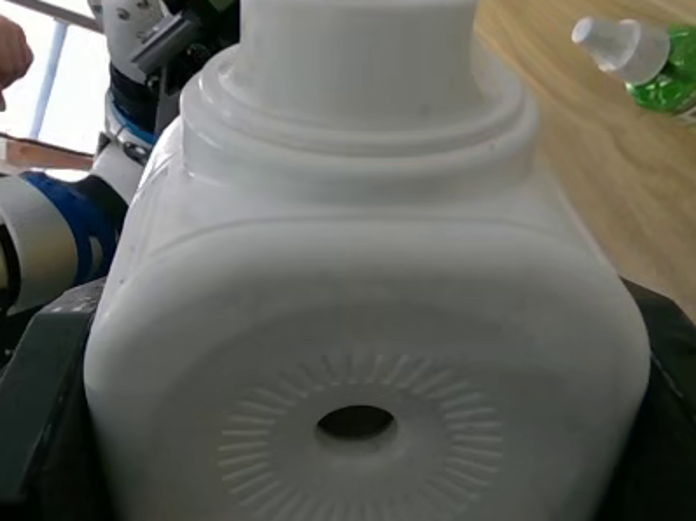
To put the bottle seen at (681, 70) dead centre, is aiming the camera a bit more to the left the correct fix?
no
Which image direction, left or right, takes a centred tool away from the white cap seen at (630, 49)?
left
